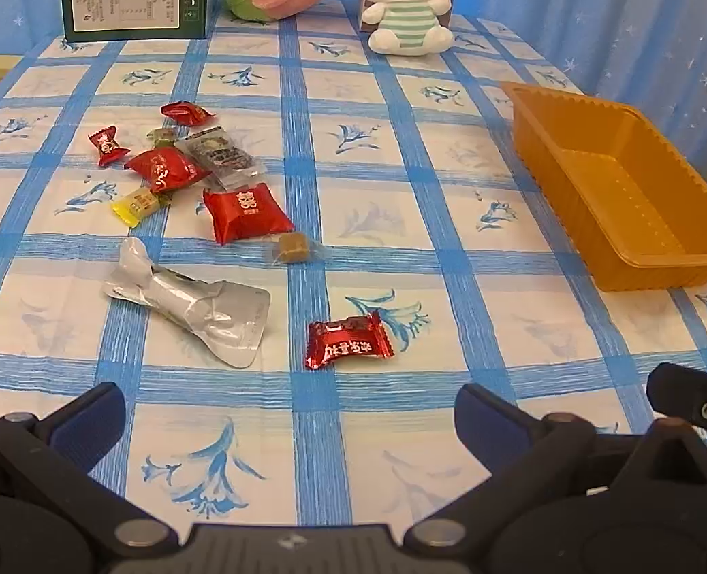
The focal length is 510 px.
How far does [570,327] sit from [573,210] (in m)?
0.114

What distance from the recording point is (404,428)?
29.5 cm

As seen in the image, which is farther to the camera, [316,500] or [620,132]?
[620,132]

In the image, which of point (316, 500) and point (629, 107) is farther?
point (629, 107)

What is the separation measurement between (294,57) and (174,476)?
53.1 centimetres

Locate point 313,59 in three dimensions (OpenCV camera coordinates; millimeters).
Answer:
(-46, -291, 605)

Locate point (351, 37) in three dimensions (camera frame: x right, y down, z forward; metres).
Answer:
(0.004, -0.360, 0.676)

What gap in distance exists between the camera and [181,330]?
1.023ft

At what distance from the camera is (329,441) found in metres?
0.282

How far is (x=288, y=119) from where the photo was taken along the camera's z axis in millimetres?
496

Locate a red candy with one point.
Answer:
(348, 341)

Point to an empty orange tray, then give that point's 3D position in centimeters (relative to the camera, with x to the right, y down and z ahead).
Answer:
(638, 188), at (34.6, -11.2, 53.5)

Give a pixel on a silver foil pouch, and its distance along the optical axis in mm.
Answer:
(195, 302), 303 mm

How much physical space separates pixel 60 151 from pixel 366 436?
1.226ft

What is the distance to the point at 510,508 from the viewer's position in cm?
6.9

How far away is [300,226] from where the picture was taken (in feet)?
1.300

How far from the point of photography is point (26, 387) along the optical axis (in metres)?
0.260

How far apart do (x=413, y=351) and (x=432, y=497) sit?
0.101m

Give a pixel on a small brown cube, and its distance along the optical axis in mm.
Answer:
(291,247), 362 mm

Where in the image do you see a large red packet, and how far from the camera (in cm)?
[247, 212], 36.0 cm

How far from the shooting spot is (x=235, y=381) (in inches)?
11.66

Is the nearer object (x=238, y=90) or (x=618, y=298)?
(x=618, y=298)
